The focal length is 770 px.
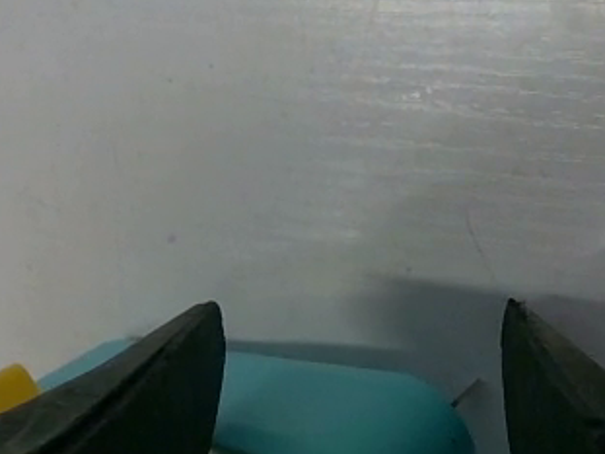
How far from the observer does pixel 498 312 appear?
15.0cm

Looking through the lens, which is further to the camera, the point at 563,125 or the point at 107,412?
the point at 563,125

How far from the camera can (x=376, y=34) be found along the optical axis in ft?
0.499

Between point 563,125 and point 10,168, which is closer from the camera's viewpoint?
point 563,125

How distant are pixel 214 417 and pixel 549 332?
0.205 feet

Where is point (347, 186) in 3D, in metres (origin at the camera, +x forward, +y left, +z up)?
(0.166, -0.010, 0.009)

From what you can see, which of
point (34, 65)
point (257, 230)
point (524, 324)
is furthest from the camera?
point (34, 65)

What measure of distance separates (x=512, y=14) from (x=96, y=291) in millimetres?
151

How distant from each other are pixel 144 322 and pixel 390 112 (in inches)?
4.13

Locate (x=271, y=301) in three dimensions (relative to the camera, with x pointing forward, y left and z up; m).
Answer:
(0.189, 0.007, -0.018)

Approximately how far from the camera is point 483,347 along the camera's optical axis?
15.4 centimetres

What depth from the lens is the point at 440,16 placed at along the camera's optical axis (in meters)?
0.142

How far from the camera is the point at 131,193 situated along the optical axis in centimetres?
21.3

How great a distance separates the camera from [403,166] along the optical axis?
6.12 inches

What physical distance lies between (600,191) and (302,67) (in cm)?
6.9

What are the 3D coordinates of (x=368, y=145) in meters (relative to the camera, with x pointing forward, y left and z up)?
(0.160, -0.014, 0.017)

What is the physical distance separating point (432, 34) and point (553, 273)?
0.167 feet

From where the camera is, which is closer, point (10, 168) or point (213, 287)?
point (213, 287)

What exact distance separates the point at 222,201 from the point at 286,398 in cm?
5.7

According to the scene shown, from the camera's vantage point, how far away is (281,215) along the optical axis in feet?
0.590

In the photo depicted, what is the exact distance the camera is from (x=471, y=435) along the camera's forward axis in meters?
0.162

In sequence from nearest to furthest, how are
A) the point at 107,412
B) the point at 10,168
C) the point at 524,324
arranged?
the point at 107,412
the point at 524,324
the point at 10,168

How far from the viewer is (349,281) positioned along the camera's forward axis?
0.565 ft
